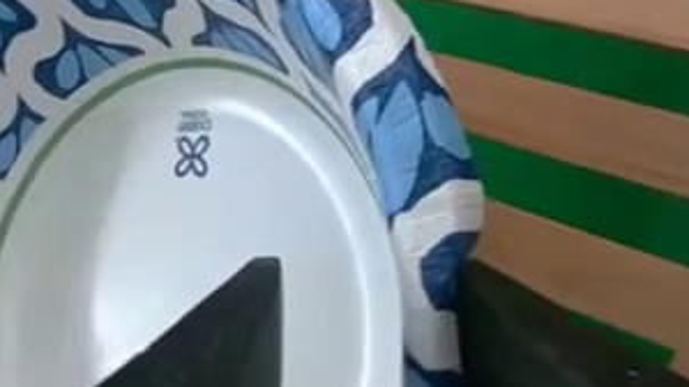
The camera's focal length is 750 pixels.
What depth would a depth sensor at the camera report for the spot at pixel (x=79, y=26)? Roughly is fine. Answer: 164 millimeters.
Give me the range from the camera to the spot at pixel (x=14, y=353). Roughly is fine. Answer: 185 millimeters.
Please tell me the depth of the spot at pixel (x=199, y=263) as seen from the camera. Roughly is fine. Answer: 174 millimeters.
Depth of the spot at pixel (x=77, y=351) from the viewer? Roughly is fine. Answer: 183 millimeters.
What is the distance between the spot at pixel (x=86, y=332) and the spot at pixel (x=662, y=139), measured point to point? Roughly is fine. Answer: 137 millimeters.
